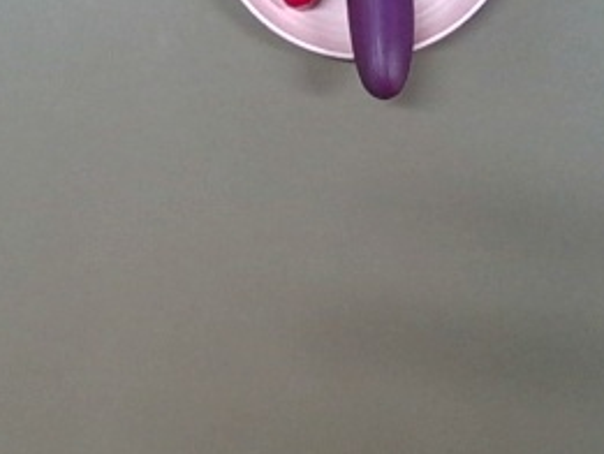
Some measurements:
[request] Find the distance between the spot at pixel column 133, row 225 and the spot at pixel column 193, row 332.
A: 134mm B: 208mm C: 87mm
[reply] C: 87mm
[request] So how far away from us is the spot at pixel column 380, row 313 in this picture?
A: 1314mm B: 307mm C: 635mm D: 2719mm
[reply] C: 635mm
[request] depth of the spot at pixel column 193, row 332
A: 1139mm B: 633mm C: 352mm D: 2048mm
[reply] B: 633mm
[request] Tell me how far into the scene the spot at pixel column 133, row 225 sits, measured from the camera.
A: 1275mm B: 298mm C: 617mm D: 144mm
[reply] C: 617mm
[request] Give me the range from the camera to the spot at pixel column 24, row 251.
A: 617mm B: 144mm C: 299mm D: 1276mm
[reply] A: 617mm
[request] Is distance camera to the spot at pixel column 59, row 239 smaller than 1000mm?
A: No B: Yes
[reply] B: Yes
